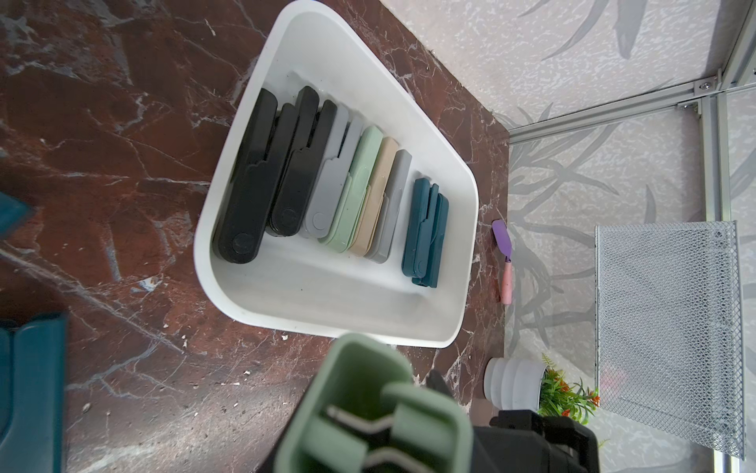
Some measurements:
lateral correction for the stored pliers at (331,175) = left 4.6 centimetres
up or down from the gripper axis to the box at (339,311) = down
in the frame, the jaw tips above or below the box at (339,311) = below
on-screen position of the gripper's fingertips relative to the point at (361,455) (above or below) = above
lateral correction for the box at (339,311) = left 4.4 centimetres
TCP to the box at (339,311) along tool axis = 18.4 centimetres
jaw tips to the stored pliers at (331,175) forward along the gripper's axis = 21.0 centimetres
